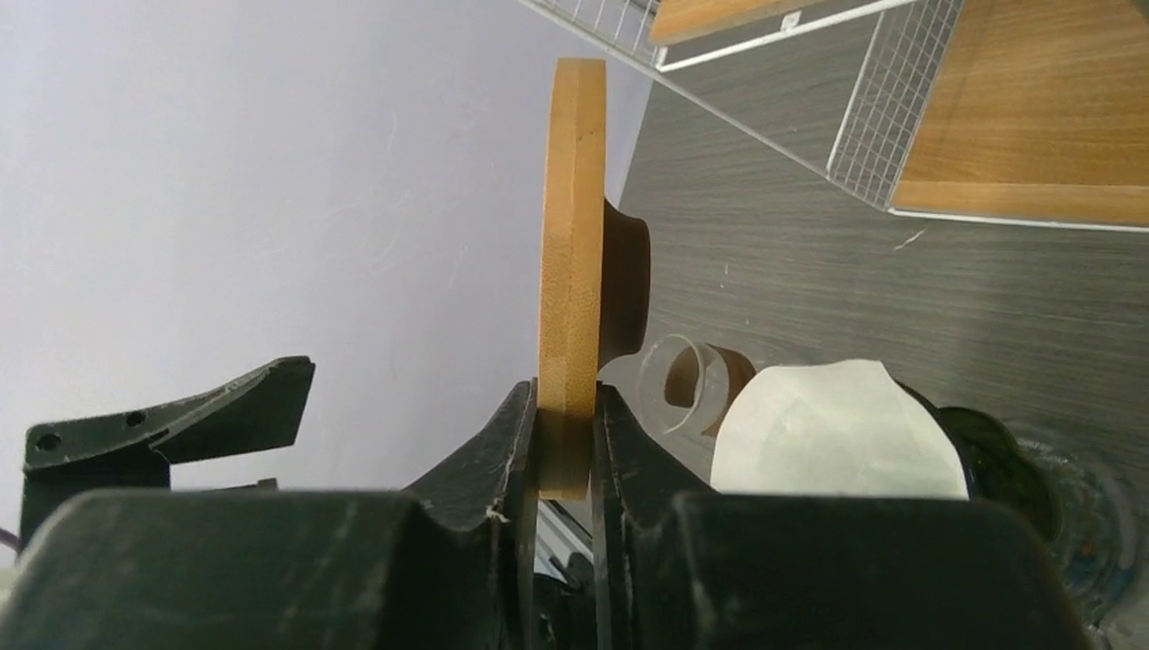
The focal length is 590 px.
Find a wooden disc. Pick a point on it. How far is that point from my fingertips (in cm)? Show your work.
Where the fingertips would meet: at (565, 393), depth ≈ 14.9 cm
Wooden disc: at (576, 141), depth ≈ 11.5 cm
Ahead = object depth - fingertip depth = 11.5 - 14.9 = -3.4 cm
Right of the fingertips ≈ 0.3 cm
Down from the fingertips ≈ -5.3 cm
Straight-line distance = √(ahead² + right² + down²) = √((-3.4)² + 0.3² + (-5.3)²) = 6.3 cm
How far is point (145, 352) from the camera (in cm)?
63.4
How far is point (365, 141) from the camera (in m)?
0.699
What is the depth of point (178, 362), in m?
0.650
